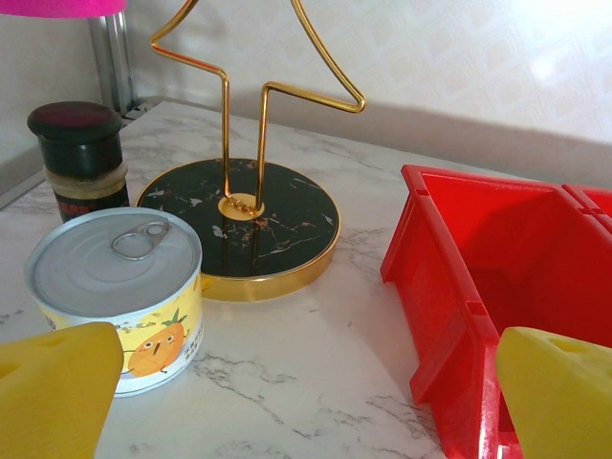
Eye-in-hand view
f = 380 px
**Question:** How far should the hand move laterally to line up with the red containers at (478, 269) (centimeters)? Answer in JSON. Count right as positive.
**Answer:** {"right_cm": 13.5}

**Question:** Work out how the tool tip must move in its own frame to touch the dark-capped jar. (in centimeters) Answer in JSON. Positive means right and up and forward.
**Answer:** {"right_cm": -11.4, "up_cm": 1.4, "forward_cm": 10.8}

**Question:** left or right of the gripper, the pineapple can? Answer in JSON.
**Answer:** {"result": "left"}

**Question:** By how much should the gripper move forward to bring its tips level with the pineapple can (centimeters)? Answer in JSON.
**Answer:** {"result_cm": 6.3}

